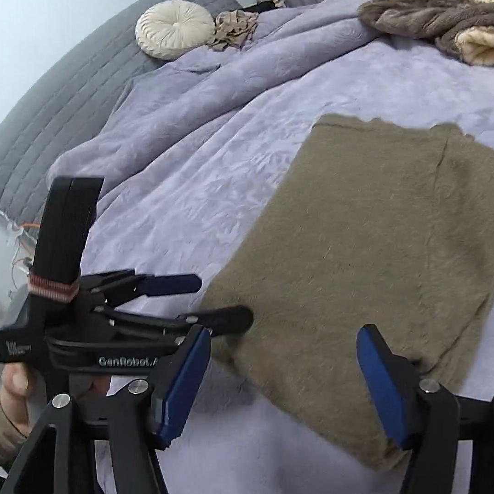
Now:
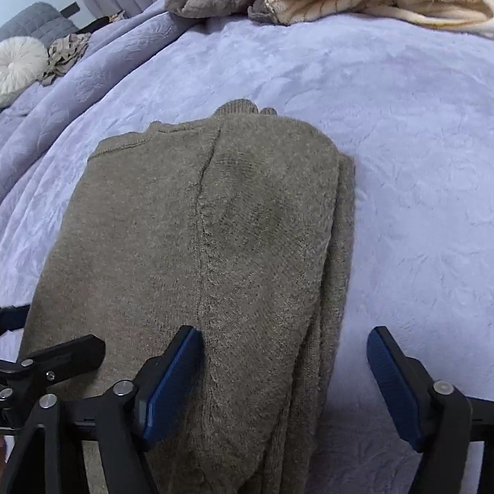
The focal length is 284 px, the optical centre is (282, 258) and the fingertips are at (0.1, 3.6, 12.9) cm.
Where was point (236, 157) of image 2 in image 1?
[461, 162]
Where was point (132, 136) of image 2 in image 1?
[358, 122]
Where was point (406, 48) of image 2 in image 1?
out of view
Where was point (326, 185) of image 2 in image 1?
out of view
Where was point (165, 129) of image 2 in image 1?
[394, 128]
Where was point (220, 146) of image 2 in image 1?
[448, 153]
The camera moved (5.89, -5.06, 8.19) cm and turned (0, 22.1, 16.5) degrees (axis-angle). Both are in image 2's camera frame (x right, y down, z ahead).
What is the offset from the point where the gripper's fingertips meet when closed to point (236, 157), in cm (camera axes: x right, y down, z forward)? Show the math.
Same point in image 1: (461, 162)
Lens distortion: too large to triangulate
Depth by eye ≈ 13.7 cm
Right of the camera ≈ -2.3 cm
Down from the camera ≈ -5.2 cm
Offset = (right, down, depth) - fingertips = (-2.3, -5.2, 13.7) - (0.1, 3.6, 12.9) = (-2.4, -8.8, 0.8) cm
Would the fingertips close on that exact spot? no
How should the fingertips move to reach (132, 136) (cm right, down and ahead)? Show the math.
Same point in image 1: (358, 122)
Lens distortion: too large to triangulate
Depth by eye ≈ 19.2 cm
Right of the camera ≈ -12.1 cm
Down from the camera ≈ -9.9 cm
Offset = (right, down, depth) - fingertips = (-12.1, -9.9, 19.2) - (0.1, 3.6, 12.9) = (-12.2, -13.5, 6.3) cm
Would the fingertips close on that exact spot? no
